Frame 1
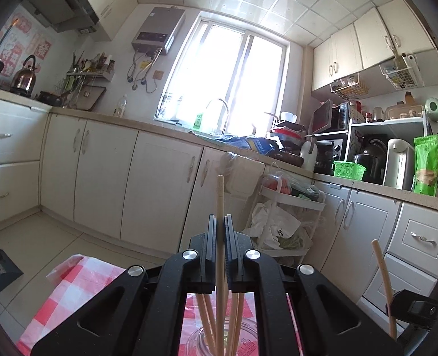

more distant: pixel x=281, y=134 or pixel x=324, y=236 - Pixel x=281, y=134
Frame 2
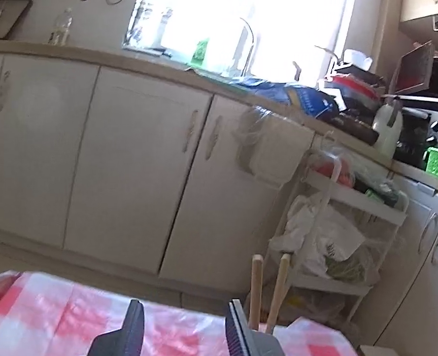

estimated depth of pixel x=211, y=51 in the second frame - 1.5 m
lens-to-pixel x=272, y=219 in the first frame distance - 0.8 m
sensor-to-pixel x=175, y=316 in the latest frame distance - 0.4 m
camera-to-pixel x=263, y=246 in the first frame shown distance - 0.8 m
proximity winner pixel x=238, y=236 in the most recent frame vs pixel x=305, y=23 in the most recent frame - Pixel x=238, y=236 in the most recent frame
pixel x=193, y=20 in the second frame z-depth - 1.5 m
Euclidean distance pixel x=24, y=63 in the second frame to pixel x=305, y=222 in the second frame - 1.0 m
